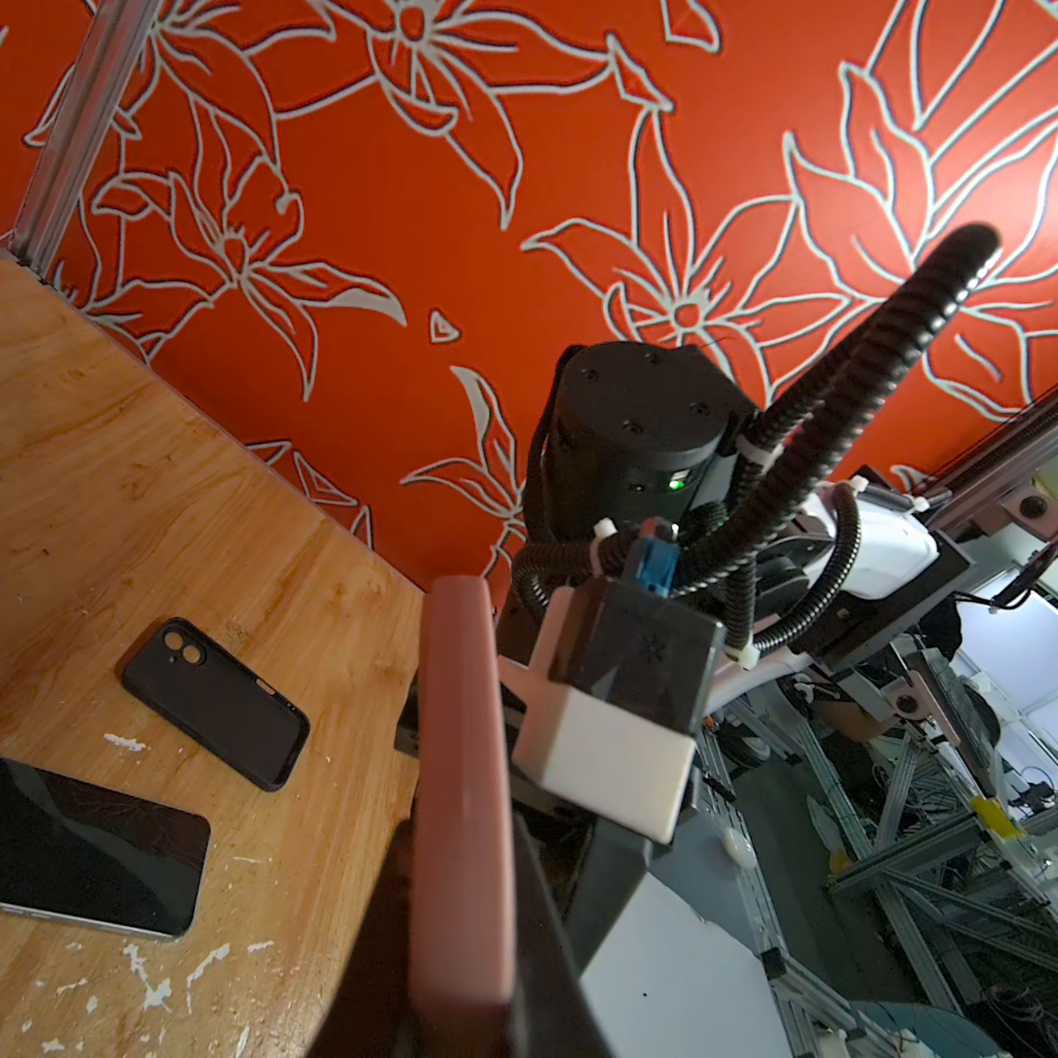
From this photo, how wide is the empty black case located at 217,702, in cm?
Approximately 7.4 centimetres.
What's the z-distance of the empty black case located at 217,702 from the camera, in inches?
Approximately 19.1 inches.
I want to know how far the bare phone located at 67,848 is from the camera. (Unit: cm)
Approximately 35.3 centimetres.
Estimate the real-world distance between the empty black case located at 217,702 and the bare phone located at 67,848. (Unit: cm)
Approximately 14.4 centimetres.
